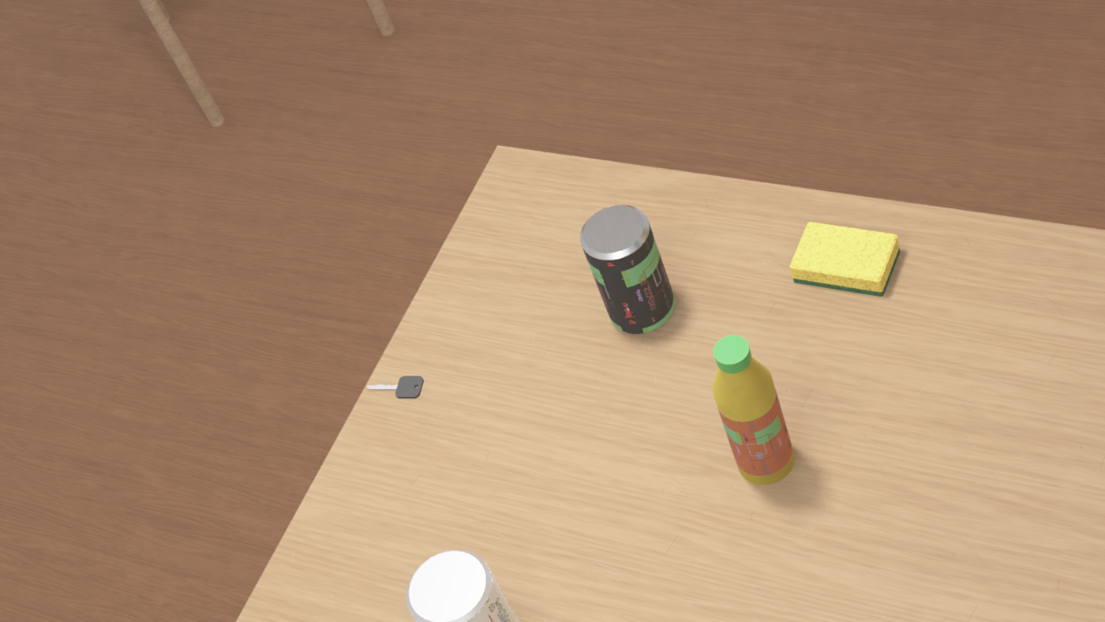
The camera is separated from the bottle at (751, 414) by 1.53 meters.
Seen from the camera, the point at (837, 180) lies further off than the key at (404, 387) by about 1.27 meters.
The sponge at (845, 259) is at a depth of 1.71 meters.
Looking at the can at (627, 269) and the point at (174, 93), the camera sits closer to the can at (627, 269).
